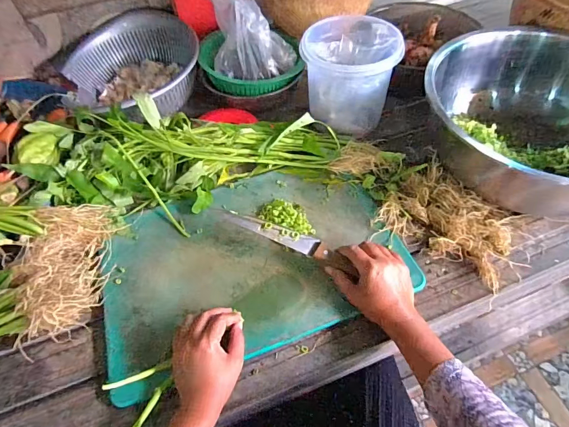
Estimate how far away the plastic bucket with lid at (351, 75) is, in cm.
70.1
